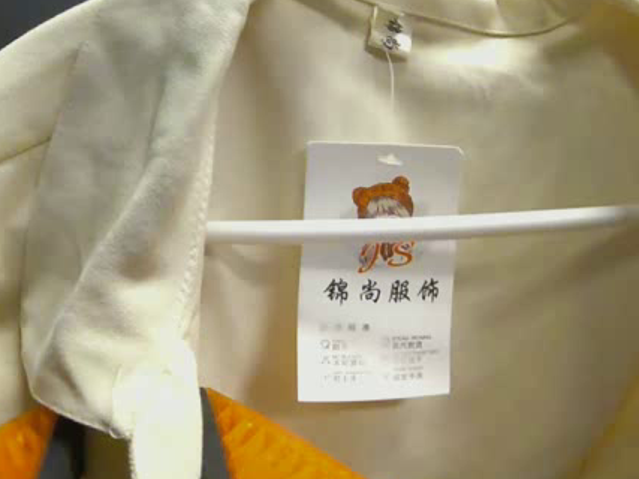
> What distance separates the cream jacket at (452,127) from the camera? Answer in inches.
Approx. 6.2 in.
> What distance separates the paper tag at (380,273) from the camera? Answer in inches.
Approx. 5.8 in.
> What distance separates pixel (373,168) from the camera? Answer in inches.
Approx. 5.7 in.
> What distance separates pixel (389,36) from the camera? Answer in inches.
Approx. 6.0 in.
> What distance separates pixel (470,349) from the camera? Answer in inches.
Approx. 6.3 in.
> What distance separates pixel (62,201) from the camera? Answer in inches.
Approx. 4.9 in.
